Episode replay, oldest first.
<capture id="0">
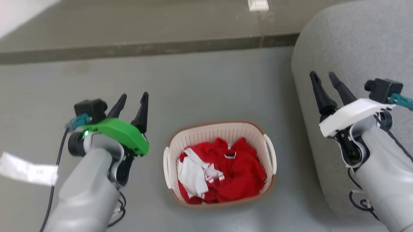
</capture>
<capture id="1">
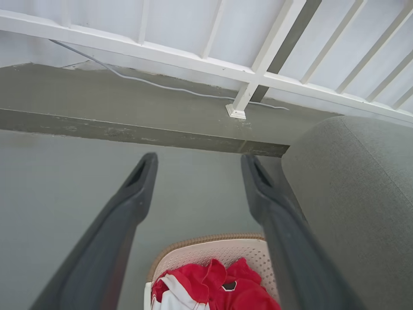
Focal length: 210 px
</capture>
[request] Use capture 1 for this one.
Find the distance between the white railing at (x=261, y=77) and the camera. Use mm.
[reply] 736 millimetres
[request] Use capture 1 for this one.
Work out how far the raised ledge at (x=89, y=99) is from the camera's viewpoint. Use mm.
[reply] 620 millimetres
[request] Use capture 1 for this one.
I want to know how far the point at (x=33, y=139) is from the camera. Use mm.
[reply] 546 millimetres
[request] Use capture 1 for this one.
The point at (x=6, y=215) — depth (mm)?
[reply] 414 millimetres
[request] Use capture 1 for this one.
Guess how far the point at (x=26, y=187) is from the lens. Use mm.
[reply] 464 millimetres
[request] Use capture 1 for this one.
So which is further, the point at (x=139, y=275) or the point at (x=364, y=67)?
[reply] The point at (x=364, y=67)
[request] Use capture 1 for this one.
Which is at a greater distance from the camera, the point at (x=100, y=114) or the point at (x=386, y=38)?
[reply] The point at (x=386, y=38)
